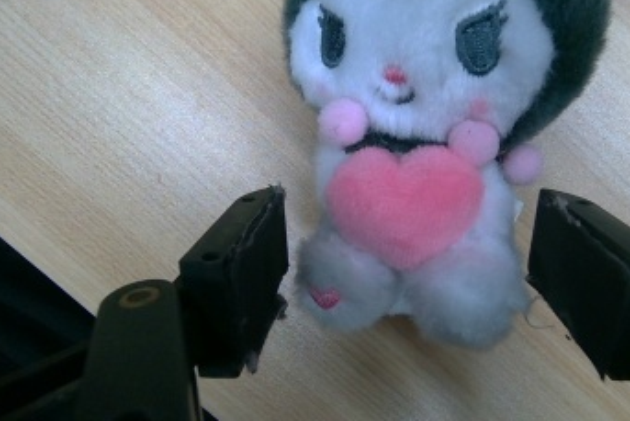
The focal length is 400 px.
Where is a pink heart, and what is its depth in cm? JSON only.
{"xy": [405, 199], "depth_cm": 7.7}
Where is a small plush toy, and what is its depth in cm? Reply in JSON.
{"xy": [439, 65], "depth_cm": 7.7}
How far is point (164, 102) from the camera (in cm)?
12.7
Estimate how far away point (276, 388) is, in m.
0.14
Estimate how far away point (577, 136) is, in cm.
12.2
